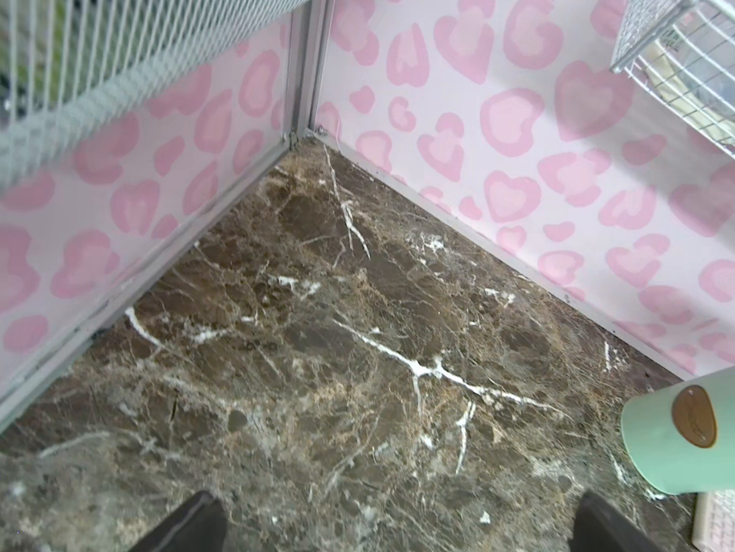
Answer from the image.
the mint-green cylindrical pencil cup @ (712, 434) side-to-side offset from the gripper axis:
299 mm right
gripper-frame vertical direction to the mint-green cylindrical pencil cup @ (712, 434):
down
